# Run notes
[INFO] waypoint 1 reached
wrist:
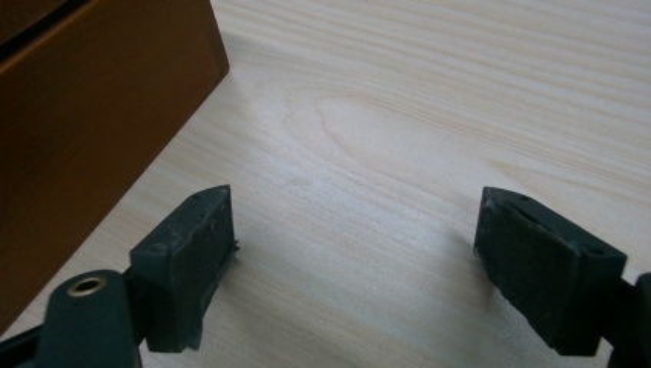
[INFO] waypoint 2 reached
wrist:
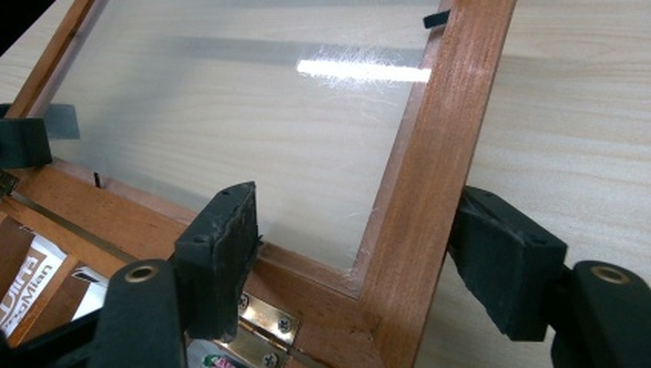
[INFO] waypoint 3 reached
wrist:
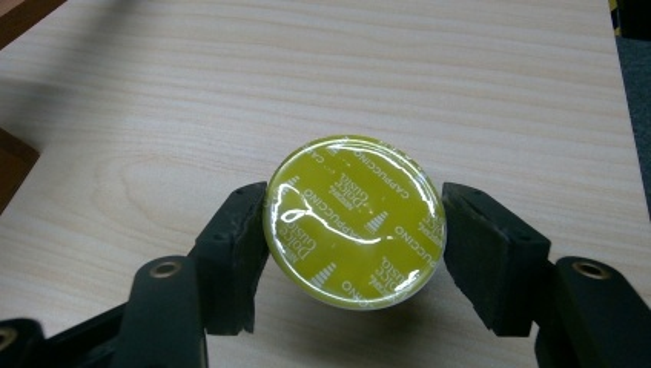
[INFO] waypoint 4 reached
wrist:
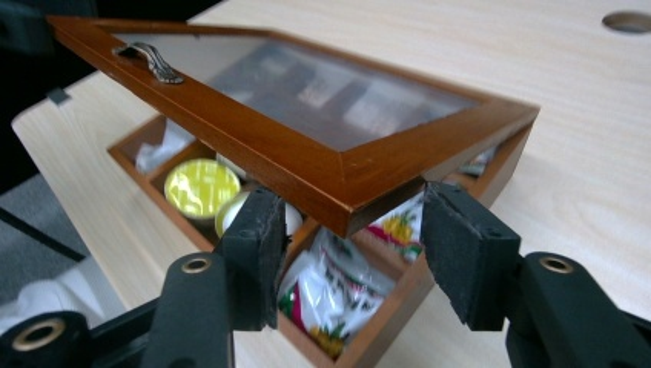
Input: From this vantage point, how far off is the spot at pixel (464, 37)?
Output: 37.9 cm.
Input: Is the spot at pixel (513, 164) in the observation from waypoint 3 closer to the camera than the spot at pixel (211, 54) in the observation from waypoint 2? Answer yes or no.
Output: Yes.
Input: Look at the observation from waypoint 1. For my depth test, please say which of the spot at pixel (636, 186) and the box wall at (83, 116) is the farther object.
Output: The spot at pixel (636, 186).
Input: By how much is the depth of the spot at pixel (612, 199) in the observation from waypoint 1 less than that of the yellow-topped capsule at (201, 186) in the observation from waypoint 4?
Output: 13.6 cm.
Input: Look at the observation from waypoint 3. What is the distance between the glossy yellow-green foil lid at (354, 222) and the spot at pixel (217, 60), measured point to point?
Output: 13.3 cm.
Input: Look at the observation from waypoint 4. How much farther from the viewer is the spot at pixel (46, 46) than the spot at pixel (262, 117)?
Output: 6.3 cm.
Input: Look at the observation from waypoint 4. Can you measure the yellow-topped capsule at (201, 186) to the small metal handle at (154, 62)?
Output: 10.4 cm.
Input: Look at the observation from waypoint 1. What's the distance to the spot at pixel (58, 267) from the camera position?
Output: 10.1 cm.
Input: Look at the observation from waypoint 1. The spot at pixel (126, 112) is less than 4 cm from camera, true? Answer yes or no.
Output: No.
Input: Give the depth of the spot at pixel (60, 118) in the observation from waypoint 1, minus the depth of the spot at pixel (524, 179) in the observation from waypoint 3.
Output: -5.0 cm.
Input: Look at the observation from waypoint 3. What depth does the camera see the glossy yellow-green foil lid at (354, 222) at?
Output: 8.2 cm.
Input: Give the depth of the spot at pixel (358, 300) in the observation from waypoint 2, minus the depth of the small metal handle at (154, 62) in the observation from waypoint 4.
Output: -8.3 cm.
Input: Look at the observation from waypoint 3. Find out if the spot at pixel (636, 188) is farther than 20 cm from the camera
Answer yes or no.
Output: No.
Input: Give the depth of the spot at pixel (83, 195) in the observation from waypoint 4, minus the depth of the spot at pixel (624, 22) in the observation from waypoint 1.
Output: 16.1 cm.
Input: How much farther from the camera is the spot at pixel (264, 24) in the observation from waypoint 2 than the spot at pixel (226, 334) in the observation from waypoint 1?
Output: 16.3 cm.
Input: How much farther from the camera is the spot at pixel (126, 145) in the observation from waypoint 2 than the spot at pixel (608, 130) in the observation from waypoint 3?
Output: 9.6 cm.
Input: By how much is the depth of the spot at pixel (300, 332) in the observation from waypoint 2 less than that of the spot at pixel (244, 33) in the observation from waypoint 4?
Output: 26.3 cm.
